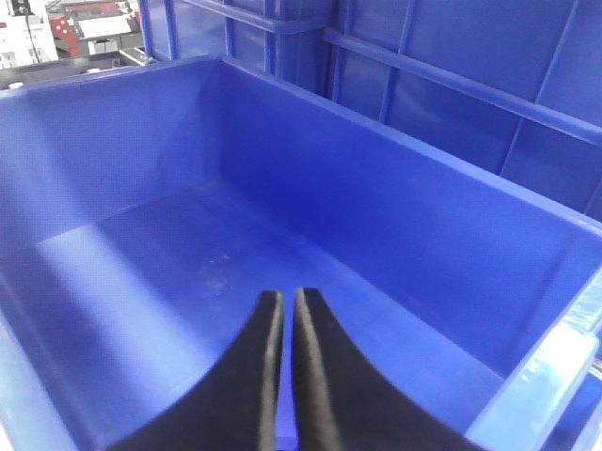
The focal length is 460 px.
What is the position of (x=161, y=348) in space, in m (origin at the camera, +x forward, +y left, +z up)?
(0.398, 0.109, -0.122)

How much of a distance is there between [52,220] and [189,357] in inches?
8.75

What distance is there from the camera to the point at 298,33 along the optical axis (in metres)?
0.68

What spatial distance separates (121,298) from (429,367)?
0.29 meters

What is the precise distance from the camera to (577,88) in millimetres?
468

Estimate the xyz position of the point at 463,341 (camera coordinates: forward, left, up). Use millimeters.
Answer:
(421, -157, -123)

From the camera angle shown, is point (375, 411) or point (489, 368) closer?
point (375, 411)

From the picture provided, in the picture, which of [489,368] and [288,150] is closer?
[489,368]

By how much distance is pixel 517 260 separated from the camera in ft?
1.19

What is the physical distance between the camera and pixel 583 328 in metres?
0.23

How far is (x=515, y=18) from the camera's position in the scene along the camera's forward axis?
19.66 inches

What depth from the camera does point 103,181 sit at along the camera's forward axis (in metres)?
0.52

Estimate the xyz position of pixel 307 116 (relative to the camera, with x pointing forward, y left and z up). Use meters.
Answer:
(0.478, -0.018, 0.091)

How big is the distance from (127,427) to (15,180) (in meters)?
0.26

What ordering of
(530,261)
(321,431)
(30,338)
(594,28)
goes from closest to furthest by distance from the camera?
(321,431) < (530,261) < (30,338) < (594,28)

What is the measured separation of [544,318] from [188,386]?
281mm

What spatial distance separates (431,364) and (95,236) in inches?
14.46

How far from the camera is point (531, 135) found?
525mm

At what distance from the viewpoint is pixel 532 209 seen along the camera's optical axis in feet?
1.12

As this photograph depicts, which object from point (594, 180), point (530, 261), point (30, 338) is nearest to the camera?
point (530, 261)

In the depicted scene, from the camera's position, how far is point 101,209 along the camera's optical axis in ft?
1.73

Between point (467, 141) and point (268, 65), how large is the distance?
12.34 inches
